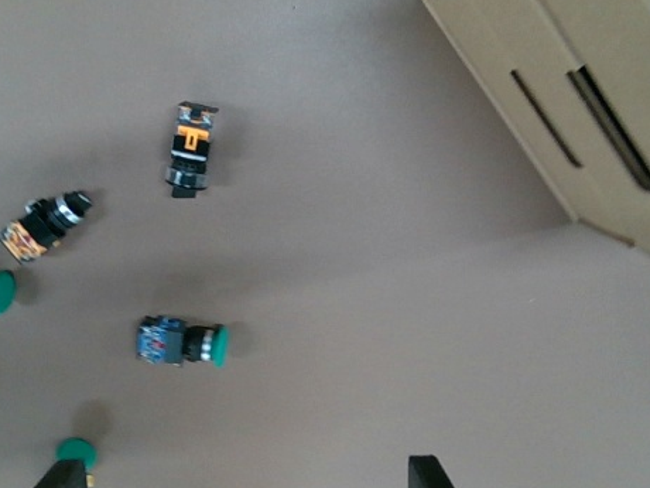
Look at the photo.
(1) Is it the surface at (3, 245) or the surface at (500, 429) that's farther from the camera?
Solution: The surface at (500, 429).
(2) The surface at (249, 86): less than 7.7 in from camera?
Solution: Nope.
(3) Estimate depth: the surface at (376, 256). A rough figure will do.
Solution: 20 in.
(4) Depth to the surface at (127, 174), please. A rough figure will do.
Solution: 18 in.
